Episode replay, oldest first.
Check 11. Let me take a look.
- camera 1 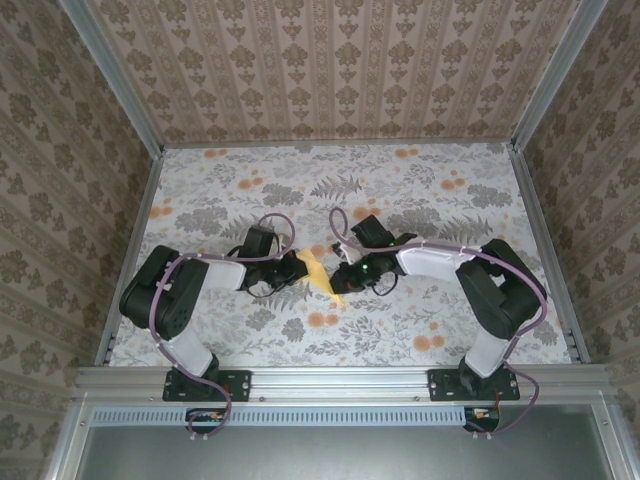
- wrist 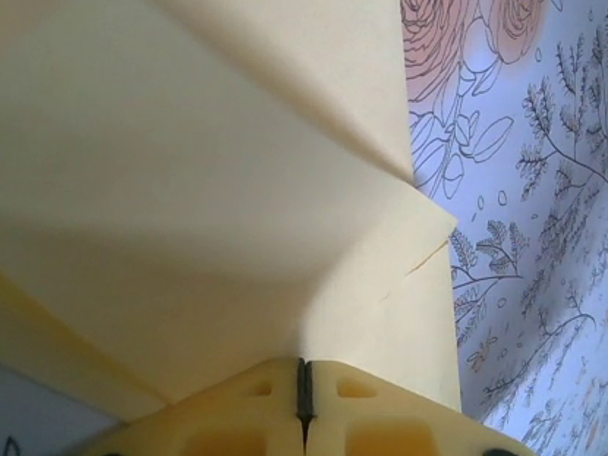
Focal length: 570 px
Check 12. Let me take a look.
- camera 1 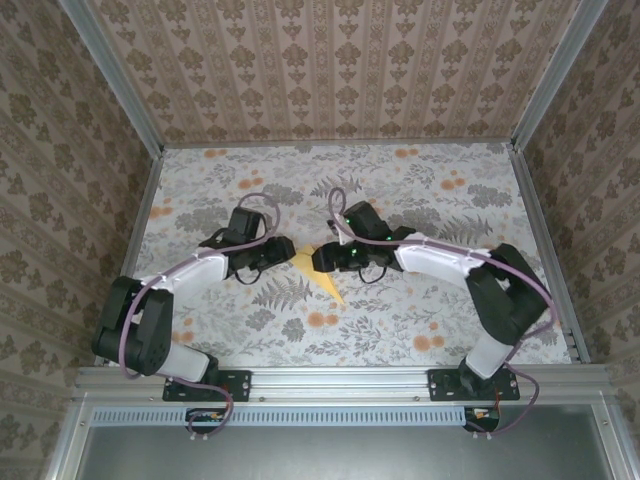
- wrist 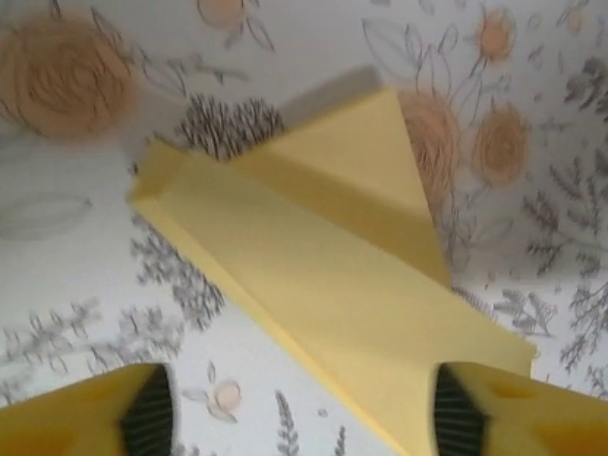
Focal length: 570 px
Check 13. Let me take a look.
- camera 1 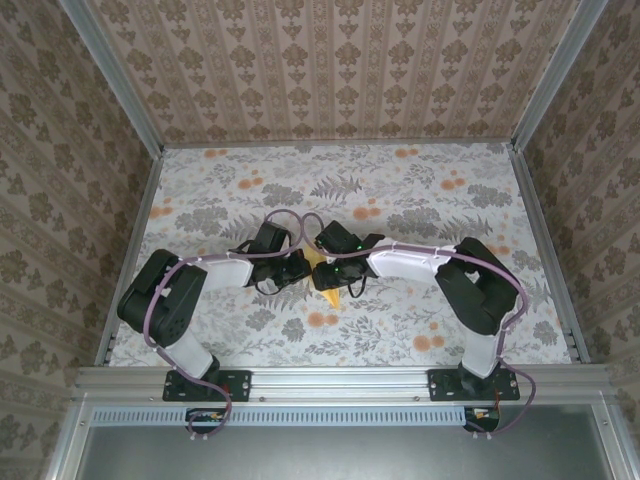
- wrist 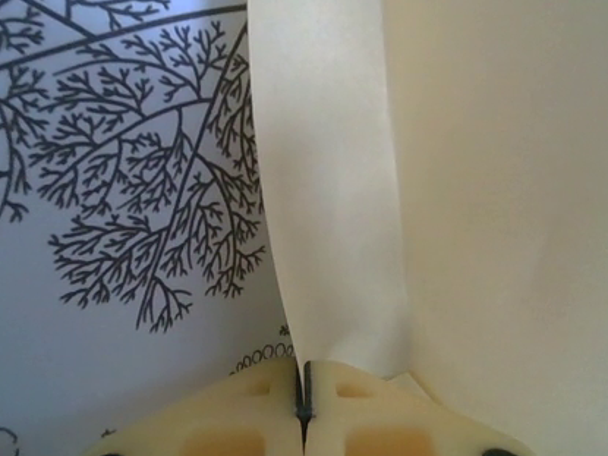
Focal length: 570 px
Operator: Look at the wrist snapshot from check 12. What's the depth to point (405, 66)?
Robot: Roughly 0.174 m.
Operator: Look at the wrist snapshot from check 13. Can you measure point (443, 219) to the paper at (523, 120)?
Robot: 0.021 m or so.
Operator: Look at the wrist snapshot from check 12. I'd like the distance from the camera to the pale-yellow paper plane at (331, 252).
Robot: The depth is 0.162 m.
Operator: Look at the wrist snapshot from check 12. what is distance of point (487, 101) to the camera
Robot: Looks like 0.197 m.
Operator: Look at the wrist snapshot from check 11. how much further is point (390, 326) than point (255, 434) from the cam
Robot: Looks like 0.046 m.
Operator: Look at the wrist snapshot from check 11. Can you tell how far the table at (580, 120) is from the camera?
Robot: Roughly 0.181 m from the viewpoint.
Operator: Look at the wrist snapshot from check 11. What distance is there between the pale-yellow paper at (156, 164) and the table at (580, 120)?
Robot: It comes to 0.160 m.
